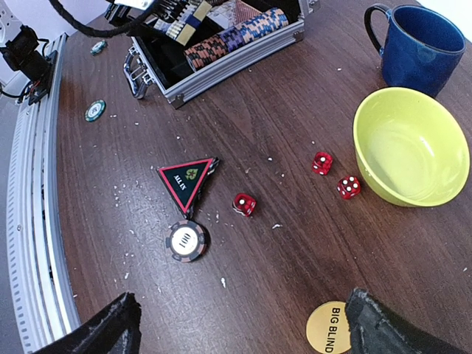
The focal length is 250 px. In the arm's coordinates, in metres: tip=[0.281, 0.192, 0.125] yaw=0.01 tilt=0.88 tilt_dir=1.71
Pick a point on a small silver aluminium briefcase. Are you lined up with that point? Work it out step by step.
Small silver aluminium briefcase: pixel (155, 60)
Going straight down, the gripper lands at: (266, 298)
Gap right in the picture ~ -0.127 m
Gap up in the picture ~ 0.281 m
Picture right, in the arm's axes = (cos(yaw), sin(yaw)) = (cos(0.01), sin(0.01)) = (1.000, 0.010)
Picture up, in the arm's axes = (-sin(yaw), cos(yaw)) = (-0.010, 1.000)
Move = gap right * picture right + gap up * picture up = -0.127 * (1.000, 0.010) + 0.281 * (-0.010, 1.000) = (-0.130, 0.280) m
Target = tip + move = (0.281, 0.192) + (-0.130, 0.280) = (0.151, 0.472) m
Length of the move = sqrt((-0.130)**2 + 0.280**2) = 0.309 m
Lined up (within 0.02 m)? 0.309 >= 0.02, so no
